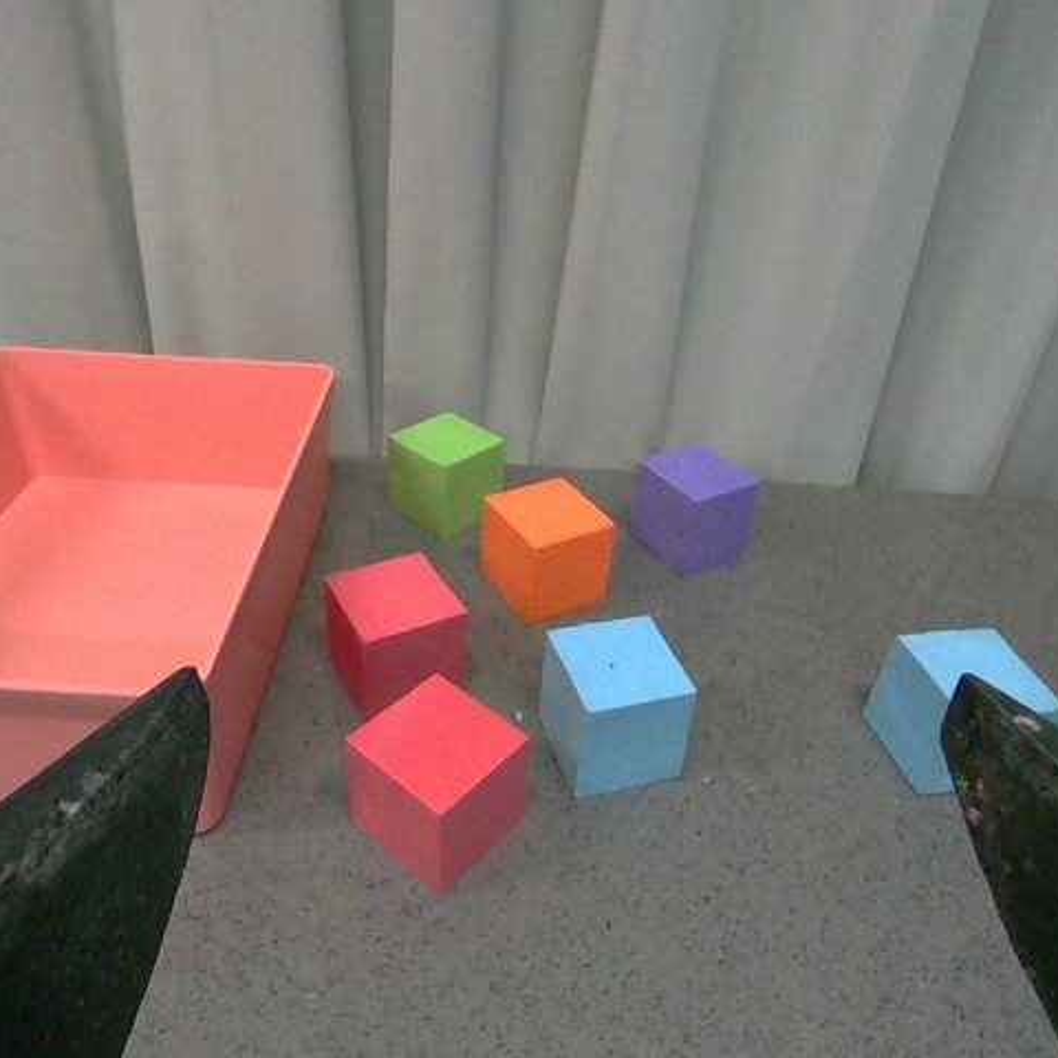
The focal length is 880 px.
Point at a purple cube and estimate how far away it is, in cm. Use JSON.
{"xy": [693, 505], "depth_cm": 57.5}
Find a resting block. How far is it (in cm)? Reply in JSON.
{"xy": [922, 671], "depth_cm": 44.9}
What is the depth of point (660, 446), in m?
0.728
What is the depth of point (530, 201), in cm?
62.8
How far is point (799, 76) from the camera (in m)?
0.568
